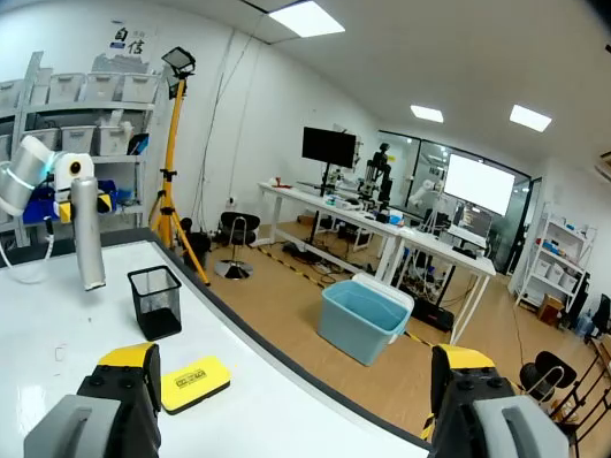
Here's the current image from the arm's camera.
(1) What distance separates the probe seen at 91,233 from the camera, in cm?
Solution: About 26.9 cm
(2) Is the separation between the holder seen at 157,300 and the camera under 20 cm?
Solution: No
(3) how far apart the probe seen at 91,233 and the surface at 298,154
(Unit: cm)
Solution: About 365.5 cm
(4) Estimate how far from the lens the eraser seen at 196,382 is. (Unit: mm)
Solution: About 246 mm
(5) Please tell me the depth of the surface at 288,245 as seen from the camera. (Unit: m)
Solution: About 3.064 m
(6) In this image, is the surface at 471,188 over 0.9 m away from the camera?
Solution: Yes
